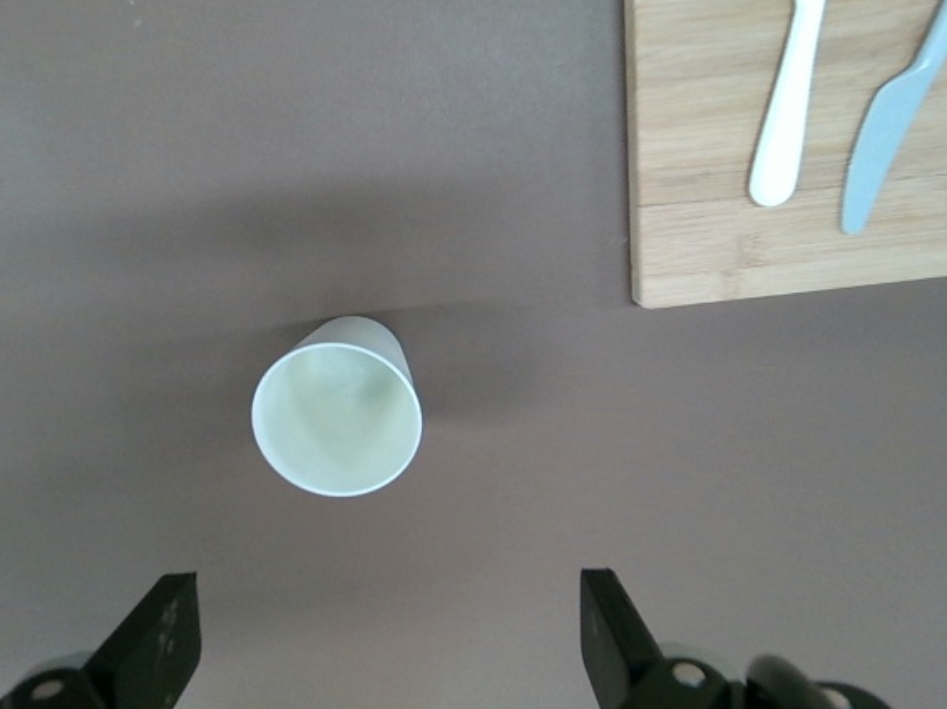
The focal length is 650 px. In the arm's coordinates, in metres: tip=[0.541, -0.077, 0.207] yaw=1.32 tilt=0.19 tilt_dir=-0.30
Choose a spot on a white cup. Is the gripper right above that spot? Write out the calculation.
White cup: at (333, 380)
Going straight down, the gripper lands at: (407, 388)
Offset right in the image ≈ -0.044 m
Offset up in the image ≈ -0.022 m
Image right, in the arm's axes = (cos(yaw), sin(yaw)) = (cos(1.32), sin(1.32)) = (0.248, 0.969)
Image up, in the arm's axes = (-sin(yaw), cos(yaw)) = (-0.969, 0.248)
Move = offset right × image right + offset up × image up = -0.044 × (0.248, 0.969) + (-0.022) × (-0.969, 0.248) = (0.010, -0.048) m
Target = tip + move = (0.541, -0.077) + (0.010, -0.048) = (0.551, -0.125) m
Distance to move = √(0.010² + (-0.048)²) = 0.049 m
Lined up (within 0.02 m)? 0.049 ≥ 0.02, so no
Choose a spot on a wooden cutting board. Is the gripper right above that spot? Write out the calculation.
Wooden cutting board: at (708, 7)
Going straight down, the gripper lands at: (407, 388)
Offset right in the image ≈ 0.144 m
Offset up in the image ≈ 0.167 m
Image right, in the arm's axes = (cos(yaw), sin(yaw)) = (cos(1.32), sin(1.32)) = (0.248, 0.969)
Image up, in the arm's axes = (-sin(yaw), cos(yaw)) = (-0.969, 0.248)
Move = offset right × image right + offset up × image up = 0.144 × (0.248, 0.969) + 0.167 × (-0.969, 0.248) = (-0.126, 0.181) m
Target = tip + move = (0.541, -0.077) + (-0.126, 0.181) = (0.415, 0.104) m
Distance to move = √((-0.126)² + 0.181²) = 0.221 m
Lined up (within 0.02 m)? 0.221 ≥ 0.02, so no
